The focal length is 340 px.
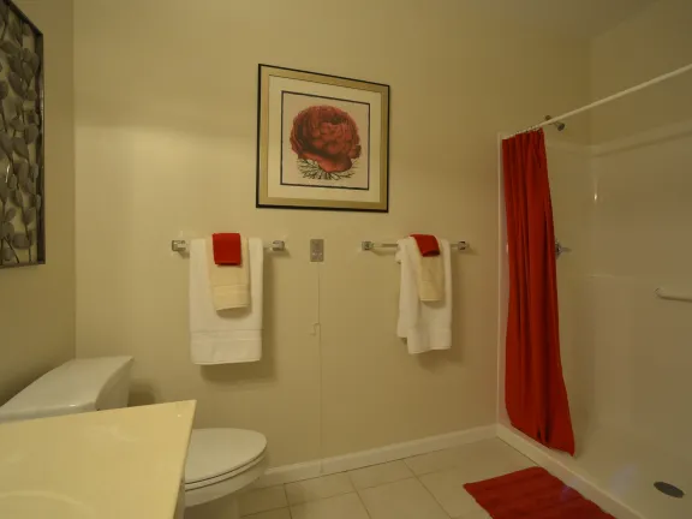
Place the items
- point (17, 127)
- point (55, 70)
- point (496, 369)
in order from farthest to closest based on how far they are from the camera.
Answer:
point (496, 369) > point (55, 70) > point (17, 127)

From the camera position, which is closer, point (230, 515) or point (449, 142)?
point (230, 515)

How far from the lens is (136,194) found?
5.00 feet

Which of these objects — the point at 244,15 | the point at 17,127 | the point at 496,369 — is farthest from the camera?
the point at 496,369

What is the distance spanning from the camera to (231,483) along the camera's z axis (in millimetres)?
1153

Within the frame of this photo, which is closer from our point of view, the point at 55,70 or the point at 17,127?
the point at 17,127

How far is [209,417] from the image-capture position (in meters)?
1.61

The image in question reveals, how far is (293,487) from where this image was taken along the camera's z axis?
1.64 meters

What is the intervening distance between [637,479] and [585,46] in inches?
98.7

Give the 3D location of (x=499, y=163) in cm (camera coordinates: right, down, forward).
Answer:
(92, -57, 196)

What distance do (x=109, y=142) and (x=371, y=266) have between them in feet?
4.22

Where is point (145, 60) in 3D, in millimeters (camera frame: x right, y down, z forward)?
(-859, -863, 1526)

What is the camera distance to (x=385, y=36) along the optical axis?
1.78m

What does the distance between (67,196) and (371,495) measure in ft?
6.01

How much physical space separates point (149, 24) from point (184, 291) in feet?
3.85

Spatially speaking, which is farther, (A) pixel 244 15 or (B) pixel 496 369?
(B) pixel 496 369

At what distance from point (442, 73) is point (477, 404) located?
6.30ft

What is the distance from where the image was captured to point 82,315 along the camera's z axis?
1498 mm

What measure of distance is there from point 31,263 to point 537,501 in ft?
7.19

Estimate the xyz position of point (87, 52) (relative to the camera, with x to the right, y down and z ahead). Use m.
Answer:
(-1.07, -0.86, 1.47)

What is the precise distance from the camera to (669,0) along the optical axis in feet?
5.64

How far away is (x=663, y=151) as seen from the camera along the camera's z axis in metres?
1.75

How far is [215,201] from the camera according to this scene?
5.24 feet
